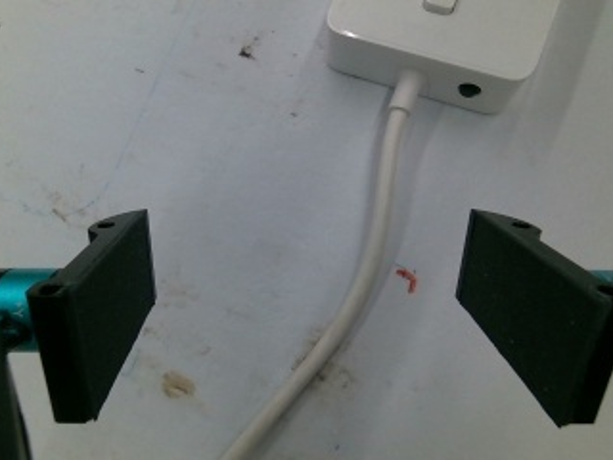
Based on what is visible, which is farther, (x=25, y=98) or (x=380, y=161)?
(x=25, y=98)

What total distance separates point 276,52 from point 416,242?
115mm

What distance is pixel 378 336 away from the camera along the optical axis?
0.593ft

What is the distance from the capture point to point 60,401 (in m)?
0.07

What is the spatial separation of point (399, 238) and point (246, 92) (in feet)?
0.34

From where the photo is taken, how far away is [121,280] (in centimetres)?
8.8

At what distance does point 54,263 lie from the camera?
0.20m

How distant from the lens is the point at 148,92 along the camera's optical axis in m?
0.21

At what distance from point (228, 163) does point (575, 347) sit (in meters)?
0.16

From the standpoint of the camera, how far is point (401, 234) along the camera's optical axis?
0.19 m

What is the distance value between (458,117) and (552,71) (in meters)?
0.05

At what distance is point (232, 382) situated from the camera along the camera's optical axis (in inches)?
7.15

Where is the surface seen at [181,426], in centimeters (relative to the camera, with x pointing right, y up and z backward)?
(-5.6, -8.7, -18.0)

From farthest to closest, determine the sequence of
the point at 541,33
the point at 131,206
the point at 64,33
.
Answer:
the point at 64,33, the point at 131,206, the point at 541,33

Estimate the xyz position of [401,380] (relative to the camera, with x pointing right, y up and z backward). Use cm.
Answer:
(3.9, -6.3, -17.7)

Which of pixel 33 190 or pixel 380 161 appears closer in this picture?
pixel 380 161

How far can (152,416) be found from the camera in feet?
0.60

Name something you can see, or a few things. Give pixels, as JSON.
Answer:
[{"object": "white cord", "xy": [363, 288]}]
